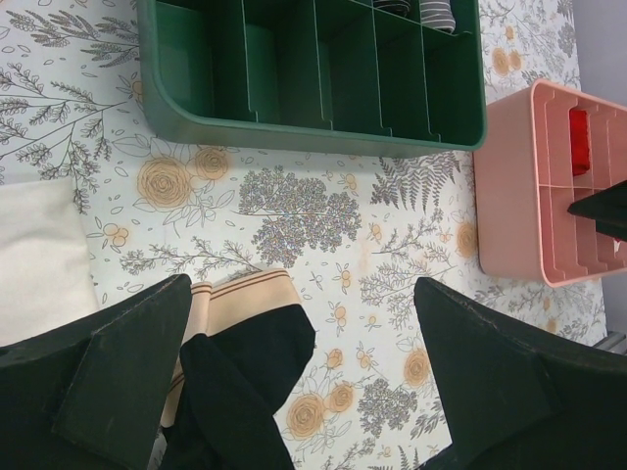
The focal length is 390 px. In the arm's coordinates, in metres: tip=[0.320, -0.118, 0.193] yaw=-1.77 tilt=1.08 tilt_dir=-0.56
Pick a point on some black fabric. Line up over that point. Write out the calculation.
Black fabric: pixel (242, 371)
Going straight down, the gripper lands at: (206, 280)
Gap right in the image ~ 0.030 m
Gap up in the image ~ -0.061 m
Image right, in the arm's axes = (cos(yaw), sin(yaw)) = (cos(-1.77), sin(-1.77)) = (-0.198, -0.980)
Image up, in the arm's axes = (-sin(yaw), cos(yaw)) = (0.980, -0.198)
Move = gap right * image right + gap up * image up = 0.030 * (-0.198, -0.980) + (-0.061) * (0.980, -0.198) = (-0.066, -0.017) m
Target = tip + move = (0.320, -0.118) + (-0.066, -0.017) = (0.254, -0.135) m
Distance to move = sqrt((-0.066)**2 + (-0.017)**2) = 0.068 m
Lined up to begin with (within 0.02 m)? 0.068 >= 0.02, so no
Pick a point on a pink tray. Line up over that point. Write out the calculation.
Pink tray: pixel (532, 240)
Going straight down, the gripper lands at: (206, 280)
Gap right in the image ~ 0.358 m
Gap up in the image ~ 0.044 m
Image right, in the arm's axes = (cos(yaw), sin(yaw)) = (cos(-1.77), sin(-1.77)) = (-0.198, -0.980)
Image up, in the arm's axes = (-sin(yaw), cos(yaw)) = (0.980, -0.198)
Move = gap right * image right + gap up * image up = 0.358 * (-0.198, -0.980) + 0.044 * (0.980, -0.198) = (-0.028, -0.360) m
Target = tip + move = (0.320, -0.118) + (-0.028, -0.360) = (0.292, -0.478) m
Distance to move = sqrt((-0.028)**2 + (-0.360)**2) = 0.361 m
Lined up to begin with (within 0.02 m)? 0.361 >= 0.02, so no
